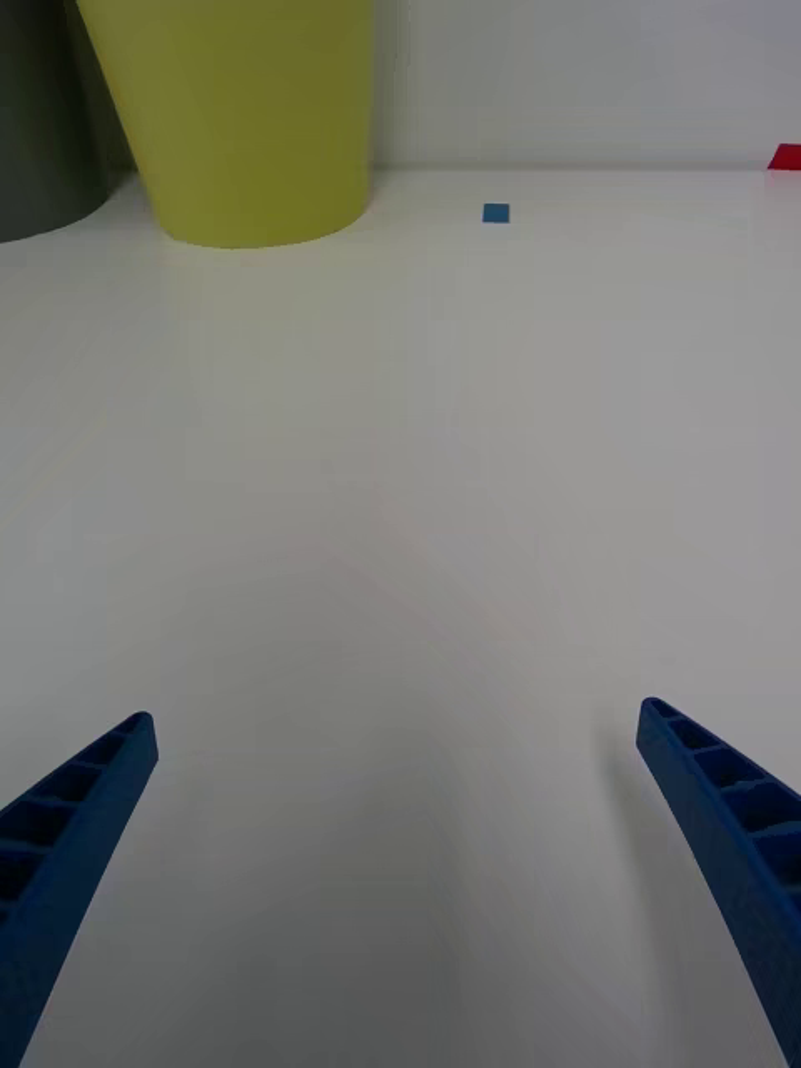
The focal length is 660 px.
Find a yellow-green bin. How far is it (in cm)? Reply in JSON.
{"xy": [224, 124], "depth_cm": 38.1}
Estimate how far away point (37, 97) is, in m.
0.422
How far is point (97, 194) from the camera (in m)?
0.497
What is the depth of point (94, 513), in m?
0.253
